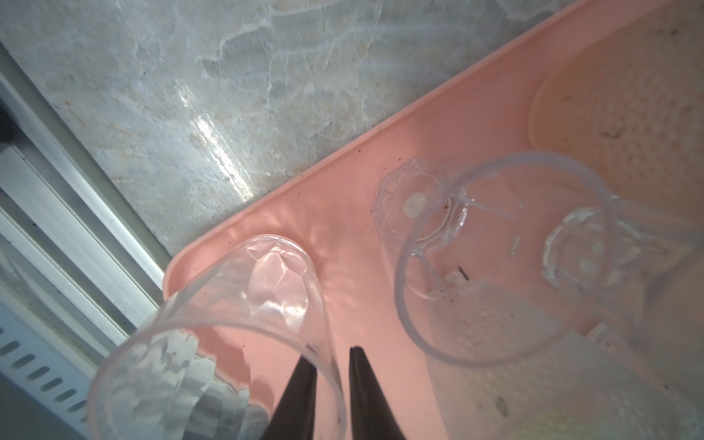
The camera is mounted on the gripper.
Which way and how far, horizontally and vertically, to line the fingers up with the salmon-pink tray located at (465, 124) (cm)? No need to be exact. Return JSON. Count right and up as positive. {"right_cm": 7, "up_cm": 7}
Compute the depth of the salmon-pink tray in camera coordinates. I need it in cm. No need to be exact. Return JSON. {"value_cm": 13}
